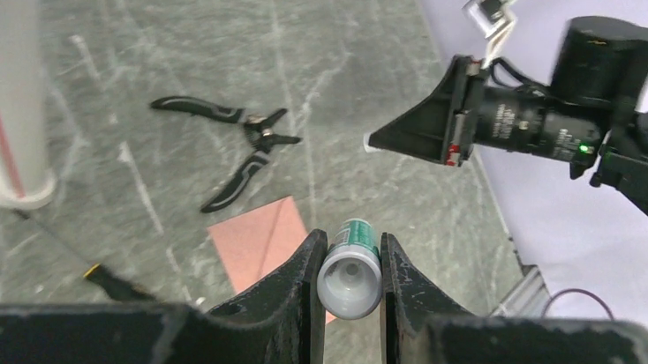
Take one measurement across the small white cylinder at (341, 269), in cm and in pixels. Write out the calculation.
Actual size ≈ 1.6 cm
Endpoints: (320, 269), (380, 269)
Size in pixels = 380 − 320 = 60 px
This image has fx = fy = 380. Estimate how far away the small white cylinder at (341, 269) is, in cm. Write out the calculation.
Depth = focal length × actual size / size in pixels = 380 × 1.6 / 60 = 10.1 cm
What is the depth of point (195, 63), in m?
0.443
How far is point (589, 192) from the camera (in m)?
0.717
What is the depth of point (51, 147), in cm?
33.8
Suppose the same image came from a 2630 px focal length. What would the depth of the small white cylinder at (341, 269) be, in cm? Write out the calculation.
Depth = focal length × actual size / size in pixels = 2630 × 1.6 / 60 = 70.1 cm
